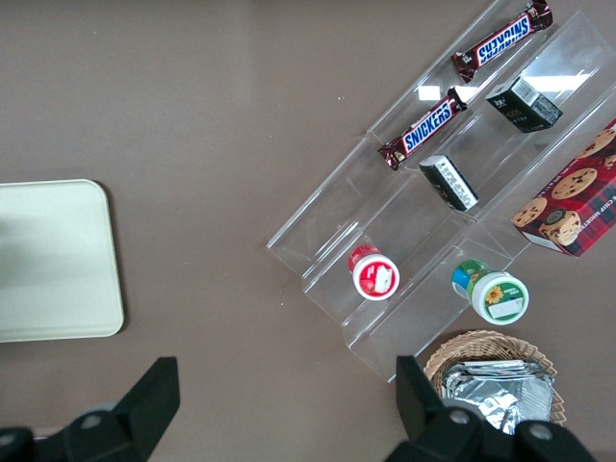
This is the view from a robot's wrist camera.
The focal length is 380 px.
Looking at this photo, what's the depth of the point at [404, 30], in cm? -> 55.8 cm
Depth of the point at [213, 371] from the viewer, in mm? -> 649 mm
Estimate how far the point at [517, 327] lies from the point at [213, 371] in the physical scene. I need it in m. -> 0.509 m
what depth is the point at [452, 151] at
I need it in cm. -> 57.5 cm
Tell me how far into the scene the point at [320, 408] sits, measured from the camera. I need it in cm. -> 65.8 cm
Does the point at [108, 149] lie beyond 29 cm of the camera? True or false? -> true
